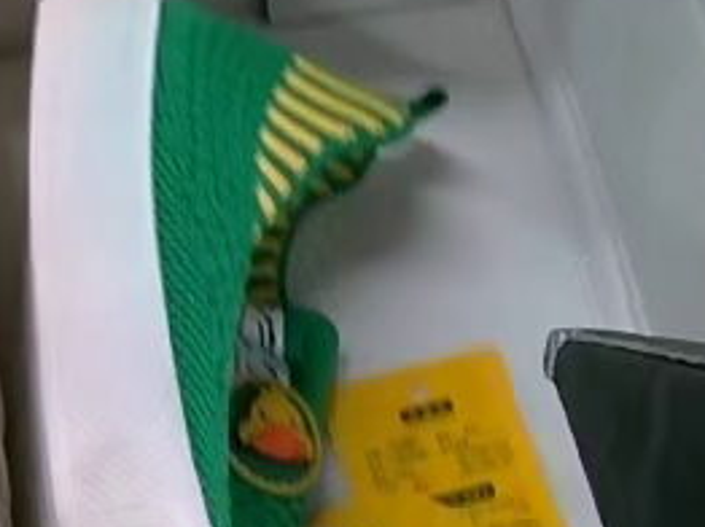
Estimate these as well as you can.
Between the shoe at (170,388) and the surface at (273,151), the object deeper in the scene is the surface at (273,151).
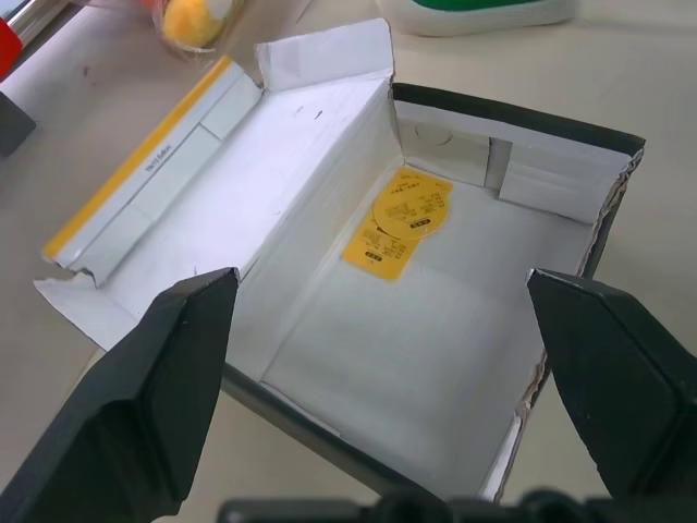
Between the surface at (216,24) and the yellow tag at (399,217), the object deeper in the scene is the surface at (216,24).
